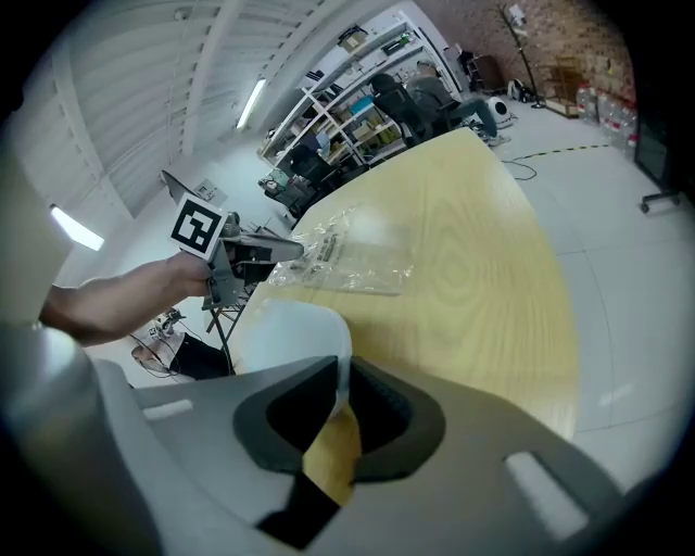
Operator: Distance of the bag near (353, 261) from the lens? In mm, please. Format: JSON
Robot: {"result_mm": 222}
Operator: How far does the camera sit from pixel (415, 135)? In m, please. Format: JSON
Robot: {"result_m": 1.210}
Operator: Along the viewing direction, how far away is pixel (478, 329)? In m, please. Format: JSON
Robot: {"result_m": 0.086}
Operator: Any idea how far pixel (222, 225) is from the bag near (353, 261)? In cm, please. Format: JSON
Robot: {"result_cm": 17.5}
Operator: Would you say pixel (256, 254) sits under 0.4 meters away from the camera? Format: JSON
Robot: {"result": true}
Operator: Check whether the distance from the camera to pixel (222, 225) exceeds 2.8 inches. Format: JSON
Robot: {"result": true}
